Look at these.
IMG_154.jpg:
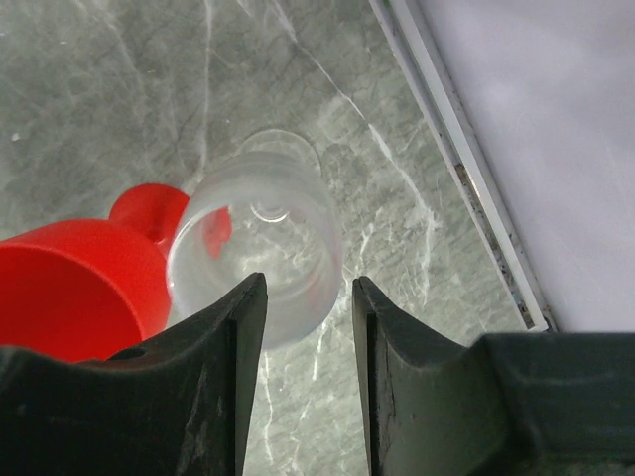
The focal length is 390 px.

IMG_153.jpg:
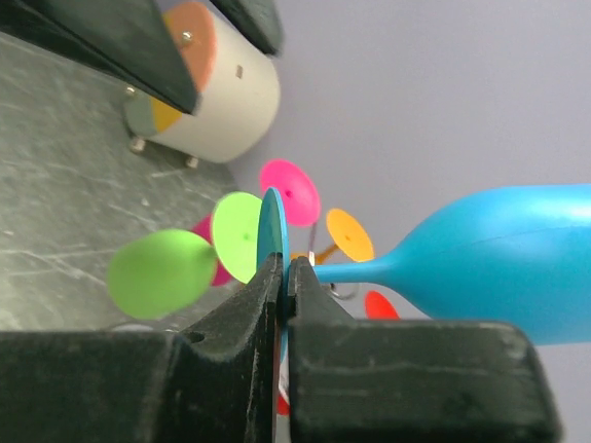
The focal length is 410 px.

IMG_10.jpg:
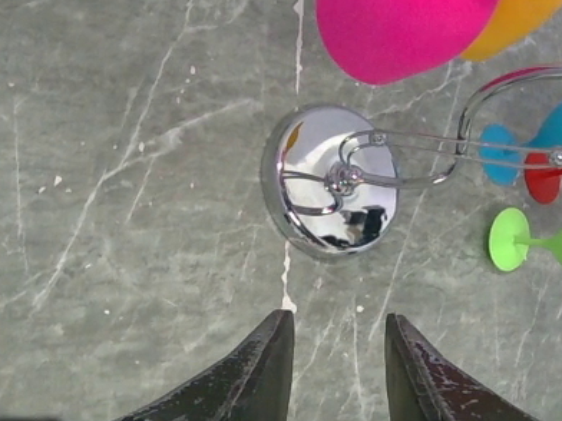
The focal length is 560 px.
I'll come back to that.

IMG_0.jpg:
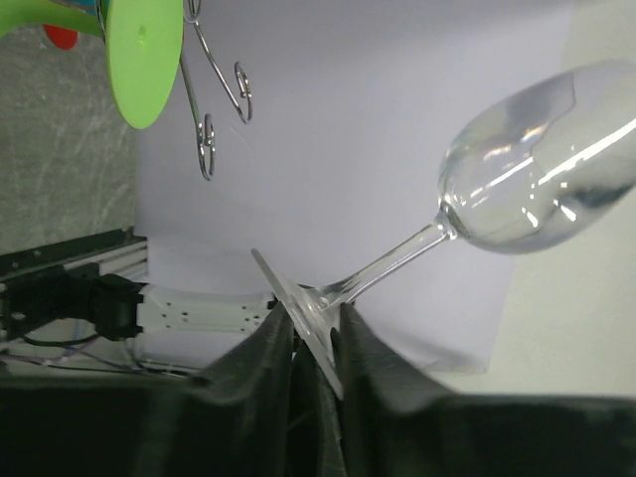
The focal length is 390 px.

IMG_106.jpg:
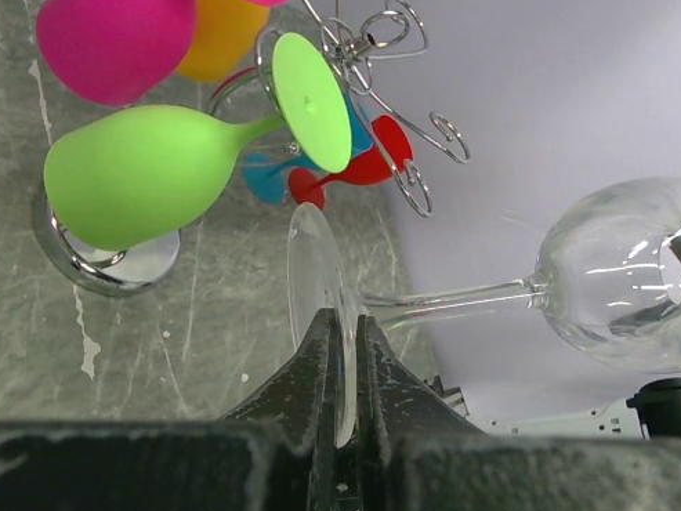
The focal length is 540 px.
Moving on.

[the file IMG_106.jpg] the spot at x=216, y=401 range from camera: 572 mm
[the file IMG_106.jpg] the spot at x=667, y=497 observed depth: 31 mm
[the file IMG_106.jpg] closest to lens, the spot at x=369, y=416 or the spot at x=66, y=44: the spot at x=369, y=416
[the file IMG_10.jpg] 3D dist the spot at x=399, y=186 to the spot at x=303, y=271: 133 mm
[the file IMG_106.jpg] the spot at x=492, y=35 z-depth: 921 mm
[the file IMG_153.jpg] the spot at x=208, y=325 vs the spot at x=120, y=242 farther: the spot at x=120, y=242
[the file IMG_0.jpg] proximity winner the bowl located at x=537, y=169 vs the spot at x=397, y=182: the bowl located at x=537, y=169
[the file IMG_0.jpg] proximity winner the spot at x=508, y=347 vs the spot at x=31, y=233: the spot at x=31, y=233
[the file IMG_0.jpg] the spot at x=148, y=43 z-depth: 167 mm
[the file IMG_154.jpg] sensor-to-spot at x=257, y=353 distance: 131 mm
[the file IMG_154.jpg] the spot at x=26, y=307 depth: 183 mm
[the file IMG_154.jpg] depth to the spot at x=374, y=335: 93 mm
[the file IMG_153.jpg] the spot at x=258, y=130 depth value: 735 mm
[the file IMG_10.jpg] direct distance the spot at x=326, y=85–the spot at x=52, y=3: 241 mm
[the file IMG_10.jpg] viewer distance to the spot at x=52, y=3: 442 mm
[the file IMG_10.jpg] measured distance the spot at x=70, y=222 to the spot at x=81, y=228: 8 mm
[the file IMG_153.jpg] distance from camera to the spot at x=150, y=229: 683 mm
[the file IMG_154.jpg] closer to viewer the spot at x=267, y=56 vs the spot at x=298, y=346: the spot at x=267, y=56
